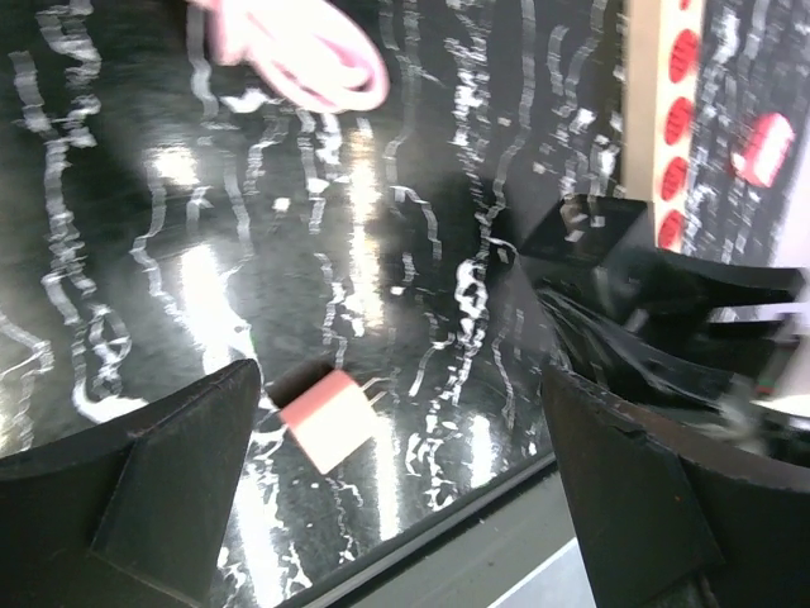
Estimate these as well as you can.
How much left-right adjustment before the fingers are lined up with the pink plug at <301, 44>? (in mm) Positive means right.
-39

Along the approach axis only, how far from the fingertips to the pink plug at <301, 44>? (in mm)
114

